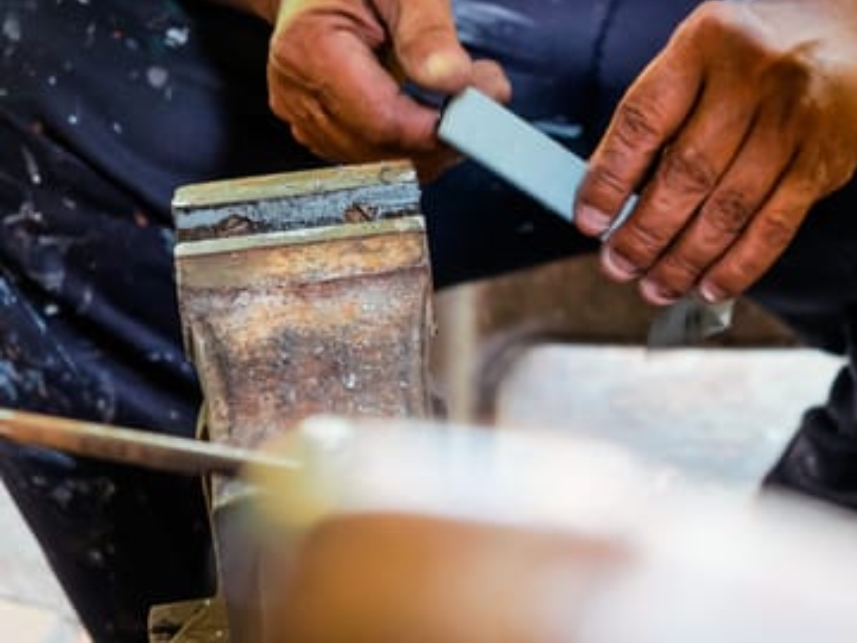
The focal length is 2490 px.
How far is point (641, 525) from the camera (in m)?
0.615
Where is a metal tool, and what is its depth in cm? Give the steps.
Pixel: (558, 194)
Opposite edges: (453, 96), (715, 334)
Span in pixels = sqrt((715 - 453)^2 + (334 - 96)^2) = 354 px
True span: about 15.0 cm
Distance = focal length * true span / span in pixels = 2490 * 15.0 / 354 = 105.5 cm
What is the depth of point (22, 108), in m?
1.192
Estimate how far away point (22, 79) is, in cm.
119.3
